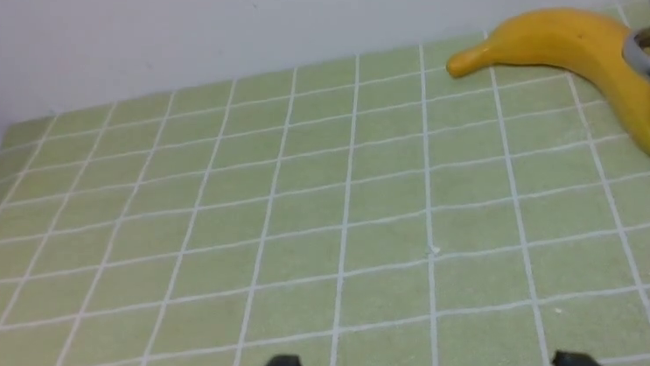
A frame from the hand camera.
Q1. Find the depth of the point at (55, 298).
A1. 16.7 inches.

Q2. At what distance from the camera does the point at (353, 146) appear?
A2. 18.6 inches.

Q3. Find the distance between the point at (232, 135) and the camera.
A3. 20.3 inches.

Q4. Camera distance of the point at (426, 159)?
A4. 17.4 inches.

